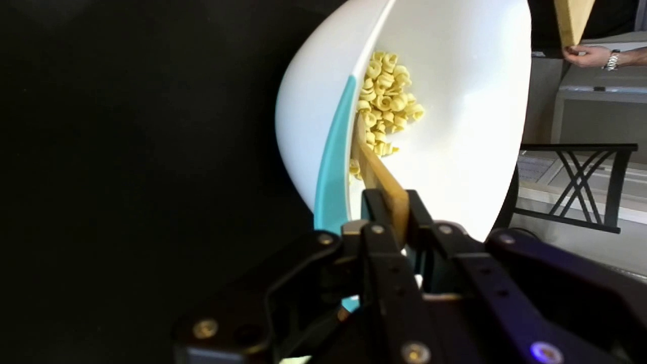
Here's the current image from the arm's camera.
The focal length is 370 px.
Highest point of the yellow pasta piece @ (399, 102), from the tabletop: 0.049 m
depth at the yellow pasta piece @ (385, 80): 0.404 m
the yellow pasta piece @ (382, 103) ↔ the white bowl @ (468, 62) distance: 0.100 m
